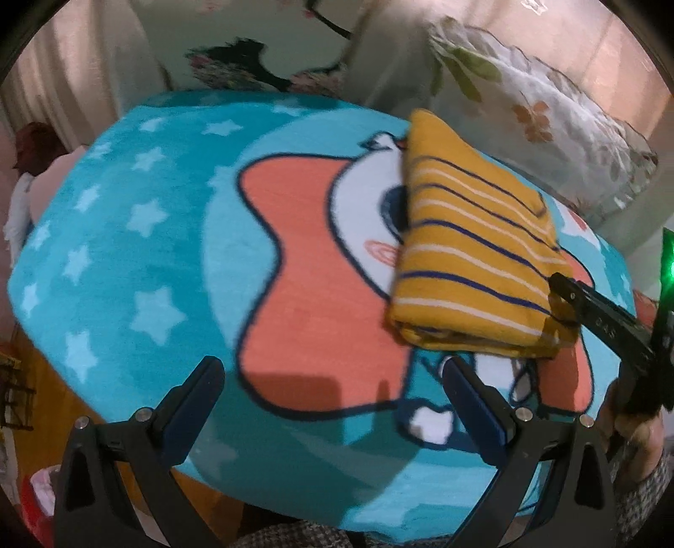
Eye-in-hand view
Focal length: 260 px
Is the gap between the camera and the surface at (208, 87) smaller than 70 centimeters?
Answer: Yes.
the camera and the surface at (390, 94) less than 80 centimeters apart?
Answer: Yes.
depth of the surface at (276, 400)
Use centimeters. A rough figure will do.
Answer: 17 centimeters.
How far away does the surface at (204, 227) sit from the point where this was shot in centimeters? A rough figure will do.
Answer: 22 centimeters.
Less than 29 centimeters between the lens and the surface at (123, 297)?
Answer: Yes.
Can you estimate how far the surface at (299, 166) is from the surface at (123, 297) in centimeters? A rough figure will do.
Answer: 23 centimeters.
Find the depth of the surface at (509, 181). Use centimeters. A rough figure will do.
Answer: 24 centimeters.
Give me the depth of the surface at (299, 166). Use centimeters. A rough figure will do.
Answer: 27 centimeters.
